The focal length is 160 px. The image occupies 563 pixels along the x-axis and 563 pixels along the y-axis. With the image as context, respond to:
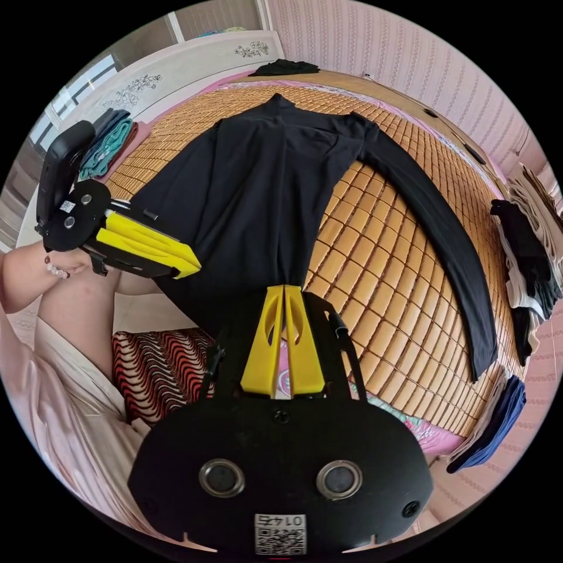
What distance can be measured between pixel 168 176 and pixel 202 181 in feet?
0.383

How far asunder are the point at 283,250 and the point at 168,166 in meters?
0.357

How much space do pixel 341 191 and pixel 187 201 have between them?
0.250 metres

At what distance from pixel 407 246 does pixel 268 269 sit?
0.644 feet

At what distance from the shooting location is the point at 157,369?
0.237m

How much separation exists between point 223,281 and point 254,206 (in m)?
0.112

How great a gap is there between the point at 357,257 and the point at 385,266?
0.040 m

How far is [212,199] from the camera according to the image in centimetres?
22.4

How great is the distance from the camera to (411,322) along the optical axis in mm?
168

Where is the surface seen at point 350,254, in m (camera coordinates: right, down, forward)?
(0.084, -0.040, 0.193)

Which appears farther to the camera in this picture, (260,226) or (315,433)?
(260,226)

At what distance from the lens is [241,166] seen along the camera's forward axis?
9.16 inches

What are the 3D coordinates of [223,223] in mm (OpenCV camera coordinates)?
(-84, -88, 211)

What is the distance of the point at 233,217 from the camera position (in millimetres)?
210

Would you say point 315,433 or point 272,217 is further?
point 272,217

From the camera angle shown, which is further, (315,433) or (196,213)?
(196,213)

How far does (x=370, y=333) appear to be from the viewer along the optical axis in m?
0.171

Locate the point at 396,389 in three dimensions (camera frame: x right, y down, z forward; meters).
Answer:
(0.139, 0.126, 0.151)

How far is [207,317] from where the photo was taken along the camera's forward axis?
19.6 centimetres

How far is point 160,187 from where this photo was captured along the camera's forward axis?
0.245m

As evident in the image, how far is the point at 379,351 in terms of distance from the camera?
16.5cm
